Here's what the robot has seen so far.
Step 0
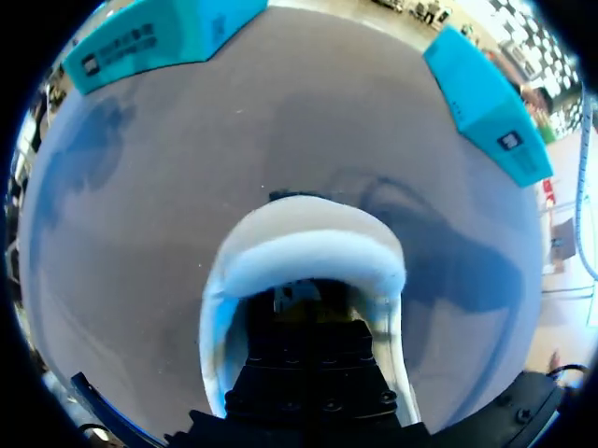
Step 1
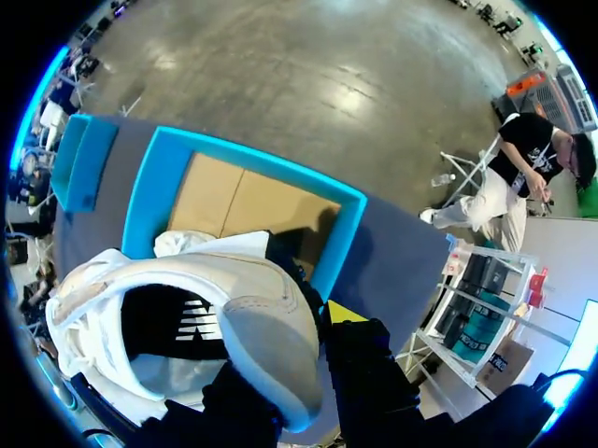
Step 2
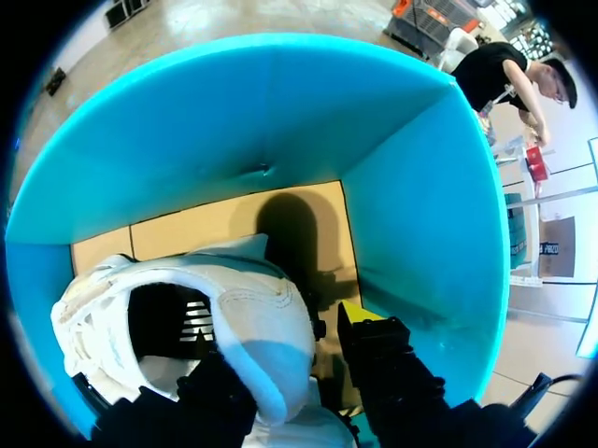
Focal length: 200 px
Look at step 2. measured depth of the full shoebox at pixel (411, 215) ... 0.094 metres.
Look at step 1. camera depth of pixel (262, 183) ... 0.382 metres.
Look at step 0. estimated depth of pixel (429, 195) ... 0.193 metres.
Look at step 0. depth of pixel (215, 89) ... 0.159 metres.
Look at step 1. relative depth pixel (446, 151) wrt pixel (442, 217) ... 0.192 metres.
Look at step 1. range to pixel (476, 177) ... 1.195 metres.
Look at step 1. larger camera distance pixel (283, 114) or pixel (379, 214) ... Pixel (283, 114).
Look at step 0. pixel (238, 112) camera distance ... 0.160 metres.
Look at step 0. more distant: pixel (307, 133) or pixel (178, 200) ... Pixel (307, 133).
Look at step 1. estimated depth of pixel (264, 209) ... 0.386 metres.
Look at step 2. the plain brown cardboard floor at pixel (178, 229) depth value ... 0.143 metres.
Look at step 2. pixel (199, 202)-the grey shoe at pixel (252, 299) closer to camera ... The grey shoe at pixel (252, 299).
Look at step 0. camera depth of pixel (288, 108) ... 0.172 metres.
